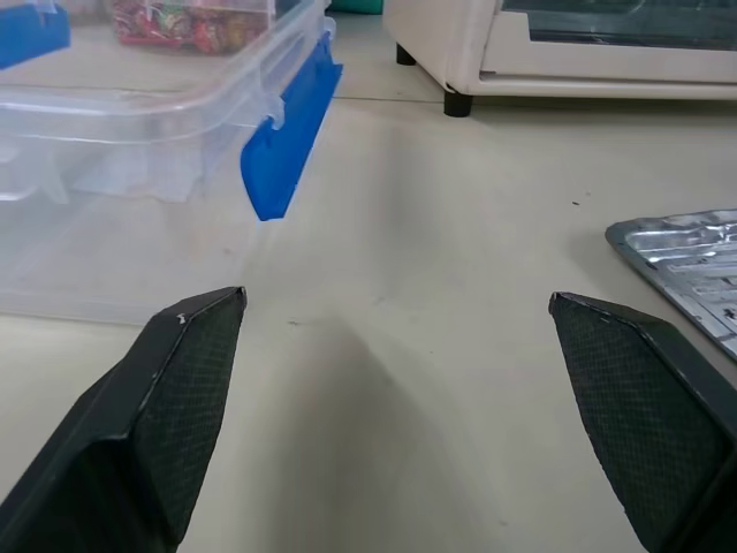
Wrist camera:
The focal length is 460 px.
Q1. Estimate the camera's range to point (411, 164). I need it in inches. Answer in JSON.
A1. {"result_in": 9.4}

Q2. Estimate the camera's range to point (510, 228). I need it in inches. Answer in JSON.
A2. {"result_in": 7.8}

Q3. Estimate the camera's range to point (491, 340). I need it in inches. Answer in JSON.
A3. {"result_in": 5.7}

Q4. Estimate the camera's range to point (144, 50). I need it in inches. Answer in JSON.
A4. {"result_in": 13.8}

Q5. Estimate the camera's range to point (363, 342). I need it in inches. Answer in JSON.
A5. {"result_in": 5.5}

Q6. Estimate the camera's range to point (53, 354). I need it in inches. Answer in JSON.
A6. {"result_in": 5.2}

